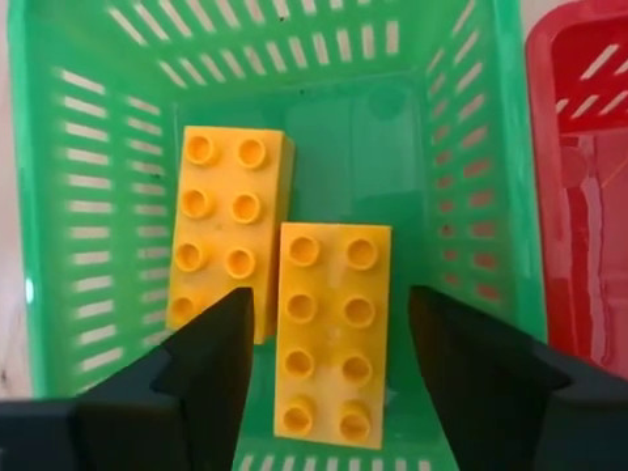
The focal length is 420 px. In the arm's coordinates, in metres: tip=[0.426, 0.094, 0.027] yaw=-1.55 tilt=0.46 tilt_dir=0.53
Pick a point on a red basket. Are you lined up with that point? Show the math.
Red basket: at (623, 196)
Going straight down, the gripper lands at: (337, 300)
Offset right in the picture ≈ 0.082 m
Offset up in the picture ≈ 0.029 m
Picture right, in the arm's axes = (cos(yaw), sin(yaw)) = (cos(-1.55), sin(-1.55)) = (0.021, -1.000)
Picture up, in the arm's axes = (-sin(yaw), cos(yaw)) = (1.000, 0.021)
Move = offset right * picture right + offset up * picture up = 0.082 * (0.021, -1.000) + 0.029 * (1.000, 0.021) = (0.031, -0.081) m
New position = tip + move = (0.426, 0.094) + (0.031, -0.081) = (0.457, 0.013) m
Length of the move = sqrt(0.031^2 + (-0.081)^2) = 0.087 m
Lined up (within 0.02 m)? 0.087 >= 0.02, so no
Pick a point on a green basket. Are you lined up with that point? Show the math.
Green basket: at (271, 79)
Going straight down, the gripper lands at: (337, 300)
Offset right in the picture ≈ -0.024 m
Offset up in the picture ≈ 0.069 m
Picture right, in the arm's axes = (cos(yaw), sin(yaw)) = (cos(-1.55), sin(-1.55)) = (0.021, -1.000)
Picture up, in the arm's axes = (-sin(yaw), cos(yaw)) = (1.000, 0.021)
Move = offset right * picture right + offset up * picture up = -0.024 * (0.021, -1.000) + 0.069 * (1.000, 0.021) = (0.068, 0.025) m
New position = tip + move = (0.426, 0.094) + (0.068, 0.025) = (0.494, 0.119) m
Length of the move = sqrt(0.068^2 + 0.025^2) = 0.072 m
Lined up (within 0.02 m)? 0.072 >= 0.02, so no
